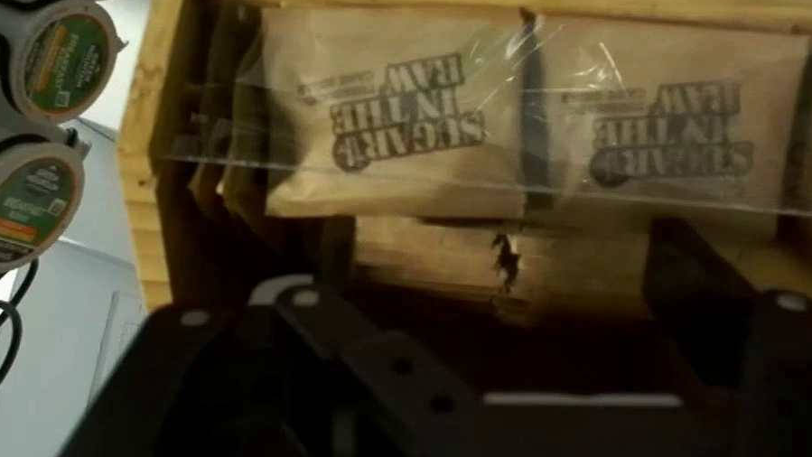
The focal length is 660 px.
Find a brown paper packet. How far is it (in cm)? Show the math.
Position in the image: (391, 79)
Edges: (271, 112), (520, 114)
Size in pixels = √((520 - 271)² + (114 - 112)²) = 249 px
Physical size ≈ 5.8 cm
Depth = focal length · physical size / size in pixels = 660 · 5.8 / 249 = 15.4 cm
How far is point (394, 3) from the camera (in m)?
0.155
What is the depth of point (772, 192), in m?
0.145
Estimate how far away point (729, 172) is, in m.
0.147
